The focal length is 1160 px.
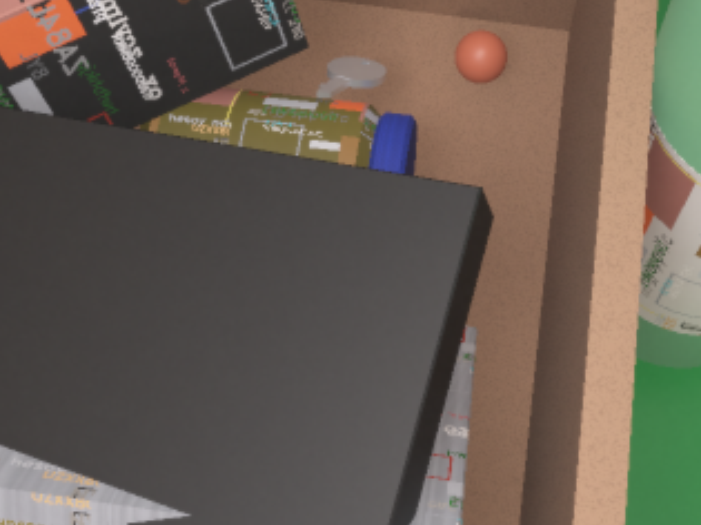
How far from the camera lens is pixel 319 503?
332mm

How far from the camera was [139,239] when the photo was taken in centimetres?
37.7

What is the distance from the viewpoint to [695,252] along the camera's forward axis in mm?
411

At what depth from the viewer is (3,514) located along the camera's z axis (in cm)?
35.1

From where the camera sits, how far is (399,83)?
0.571 meters

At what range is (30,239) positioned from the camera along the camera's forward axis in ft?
1.274
